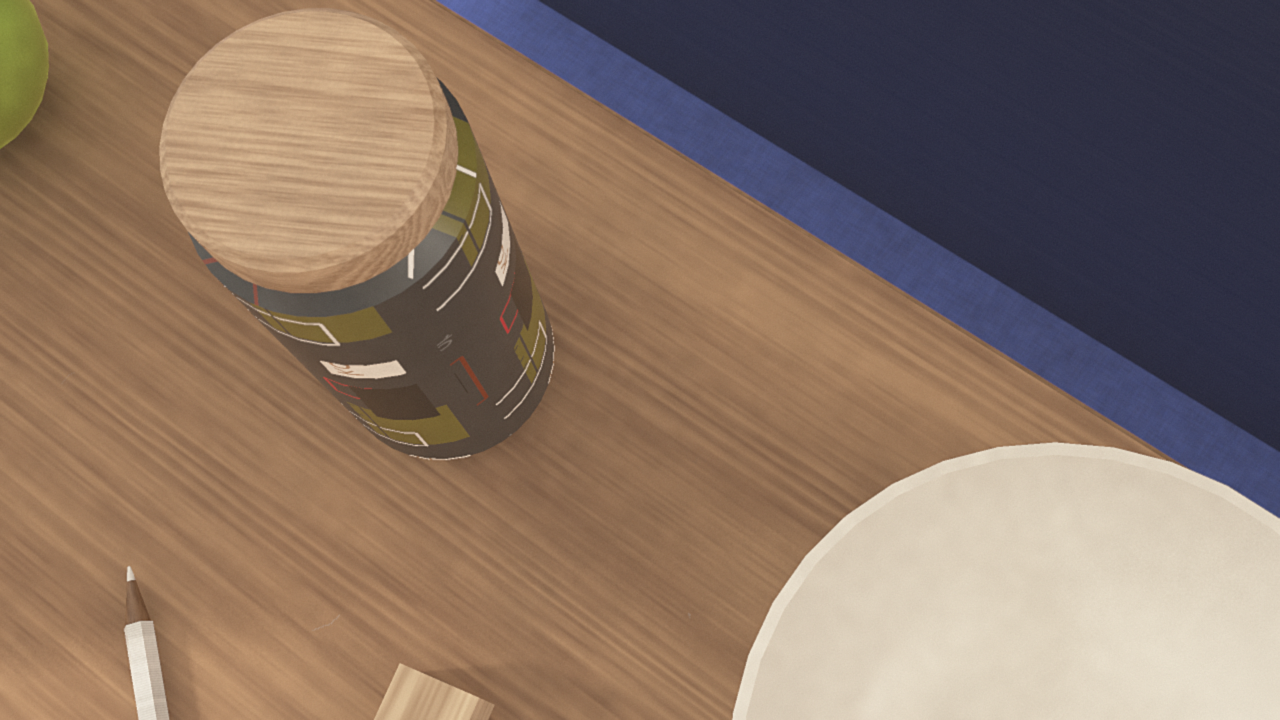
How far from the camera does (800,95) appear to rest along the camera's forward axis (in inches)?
39.50

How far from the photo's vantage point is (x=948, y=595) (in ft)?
1.21

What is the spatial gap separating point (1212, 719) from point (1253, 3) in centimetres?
39.8

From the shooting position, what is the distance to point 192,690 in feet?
1.27

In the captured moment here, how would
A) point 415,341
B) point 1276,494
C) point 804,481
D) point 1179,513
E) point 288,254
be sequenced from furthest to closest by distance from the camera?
point 1276,494
point 804,481
point 1179,513
point 415,341
point 288,254

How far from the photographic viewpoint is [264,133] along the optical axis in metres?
0.28

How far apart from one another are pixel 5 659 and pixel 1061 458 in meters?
0.29

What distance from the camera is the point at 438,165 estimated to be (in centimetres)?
27.2

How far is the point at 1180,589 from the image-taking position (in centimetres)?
35.8

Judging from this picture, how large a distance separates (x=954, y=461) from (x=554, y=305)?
130mm

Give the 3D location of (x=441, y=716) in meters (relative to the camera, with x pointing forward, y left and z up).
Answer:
(0.359, 0.050, -0.089)

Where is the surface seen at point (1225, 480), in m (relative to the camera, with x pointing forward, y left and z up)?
(0.999, -0.408, -0.084)

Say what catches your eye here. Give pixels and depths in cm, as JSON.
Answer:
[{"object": "jar", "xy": [360, 227], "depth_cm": 26.7}]

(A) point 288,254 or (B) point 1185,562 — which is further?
(B) point 1185,562

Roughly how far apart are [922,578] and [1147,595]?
0.186ft

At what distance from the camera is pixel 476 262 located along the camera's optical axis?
0.998ft

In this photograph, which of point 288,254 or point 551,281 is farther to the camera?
point 551,281

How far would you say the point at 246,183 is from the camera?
0.27 m
